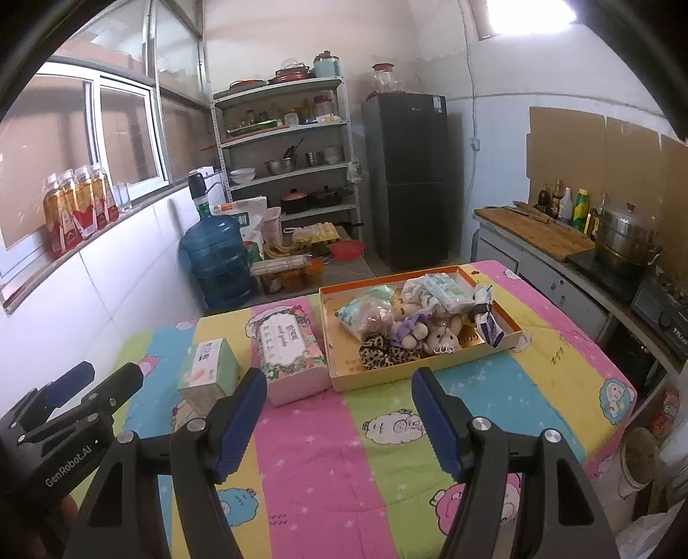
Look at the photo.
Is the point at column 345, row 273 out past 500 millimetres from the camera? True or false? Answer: True.
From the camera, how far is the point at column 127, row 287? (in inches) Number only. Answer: 21.9
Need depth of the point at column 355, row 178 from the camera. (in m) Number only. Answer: 1.860
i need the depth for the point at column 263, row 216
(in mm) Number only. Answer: 1374
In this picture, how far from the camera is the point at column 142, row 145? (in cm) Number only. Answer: 86.4
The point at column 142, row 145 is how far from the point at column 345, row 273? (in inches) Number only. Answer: 49.6
